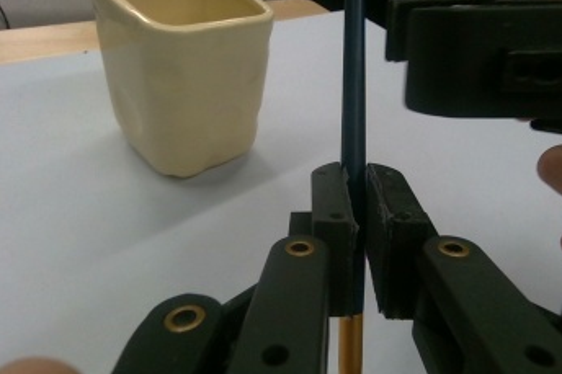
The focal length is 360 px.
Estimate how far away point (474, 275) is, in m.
0.066
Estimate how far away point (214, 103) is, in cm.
21.8
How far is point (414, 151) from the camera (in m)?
0.345
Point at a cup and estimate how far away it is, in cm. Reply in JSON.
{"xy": [182, 41], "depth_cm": 17.6}
